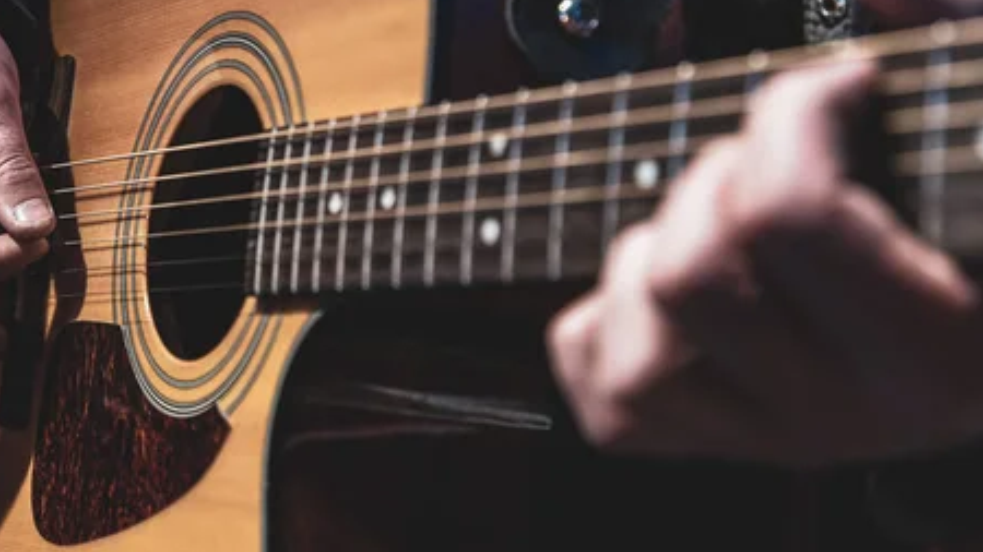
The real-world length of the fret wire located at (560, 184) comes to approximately 0.054 m.
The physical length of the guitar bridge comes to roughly 0.153 m.
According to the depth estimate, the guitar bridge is 0.725 m from the camera.
